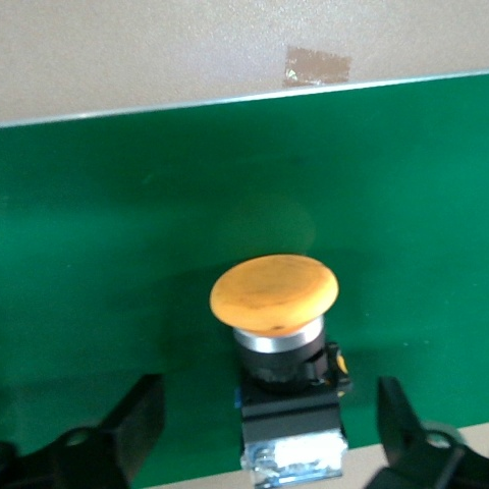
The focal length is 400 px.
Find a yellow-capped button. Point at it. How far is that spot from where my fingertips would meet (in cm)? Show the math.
Where the fingertips would meet: pixel (274, 389), depth: about 16.4 cm
Yellow-capped button: pixel (267, 295), depth: about 12.4 cm
Forward = object depth - fingertip depth = 12.4 - 16.4 = -4.0 cm
Right of the fingertips: about 0.1 cm
Down from the fingertips: about -4.4 cm
Total distance = sqrt(forward^2 + right^2 + down^2) = sqrt((-4.0)^2 + 0.1^2 + (-4.4)^2) = 5.9 cm
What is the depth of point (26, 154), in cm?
10.9
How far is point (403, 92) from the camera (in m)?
0.118
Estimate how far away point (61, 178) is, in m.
0.113
